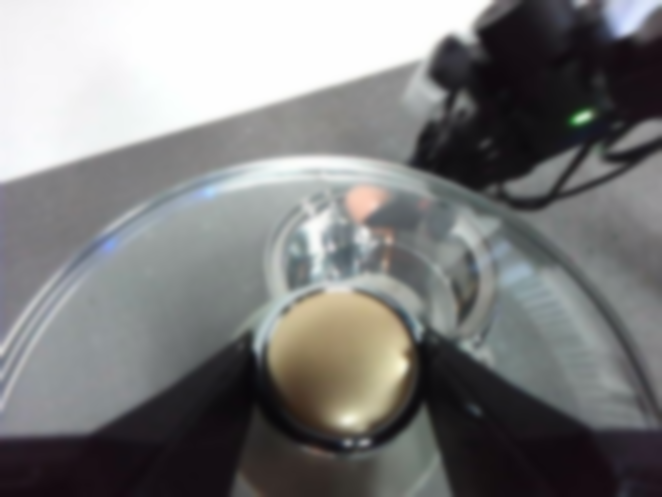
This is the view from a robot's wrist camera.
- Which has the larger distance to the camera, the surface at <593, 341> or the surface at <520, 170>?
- The surface at <520, 170>.
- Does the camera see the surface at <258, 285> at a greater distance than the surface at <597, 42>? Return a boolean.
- True
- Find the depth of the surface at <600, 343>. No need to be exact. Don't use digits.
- Eight inches.
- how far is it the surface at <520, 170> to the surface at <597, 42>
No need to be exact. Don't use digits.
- Four inches.
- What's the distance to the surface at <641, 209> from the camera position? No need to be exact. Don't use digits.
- Twenty-eight inches.
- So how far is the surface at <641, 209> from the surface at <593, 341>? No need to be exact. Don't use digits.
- Twenty-five inches.
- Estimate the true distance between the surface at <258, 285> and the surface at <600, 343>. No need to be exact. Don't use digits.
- Eighteen inches.
